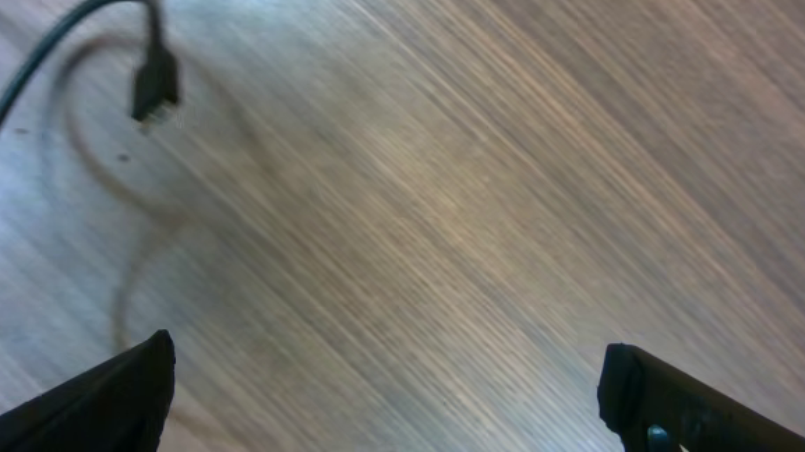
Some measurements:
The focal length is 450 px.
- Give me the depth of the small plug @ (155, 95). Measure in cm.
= 20.9
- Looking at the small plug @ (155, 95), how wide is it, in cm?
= 2.0
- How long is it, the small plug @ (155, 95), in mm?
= 36
